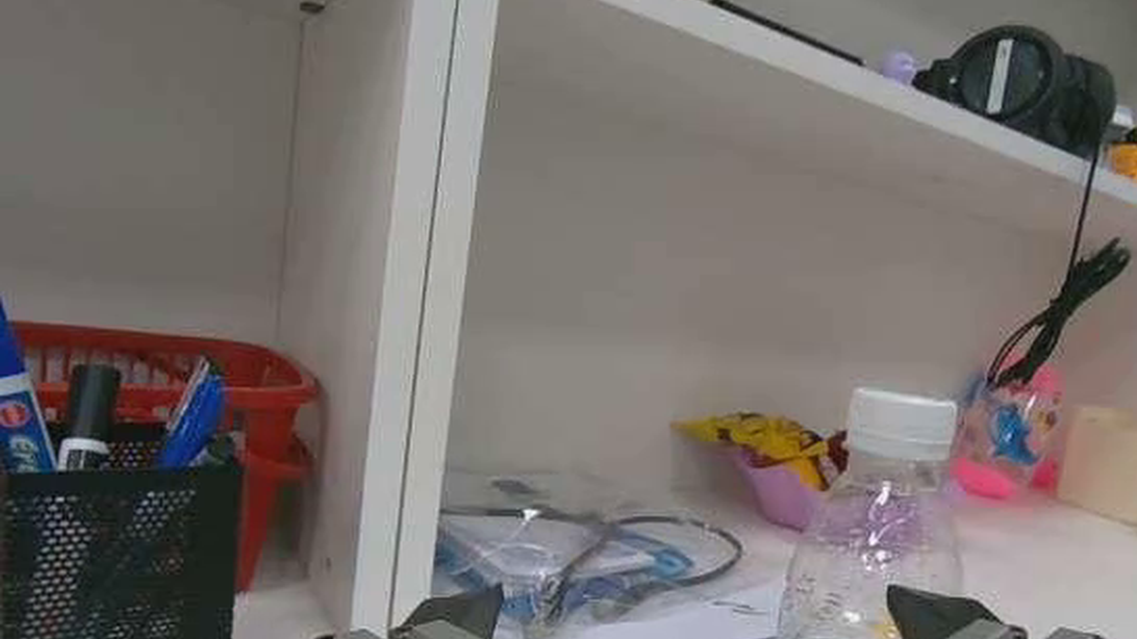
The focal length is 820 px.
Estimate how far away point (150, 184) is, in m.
0.507
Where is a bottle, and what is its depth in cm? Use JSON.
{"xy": [881, 527], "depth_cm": 24.9}
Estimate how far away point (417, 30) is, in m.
0.349
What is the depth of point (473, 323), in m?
0.652
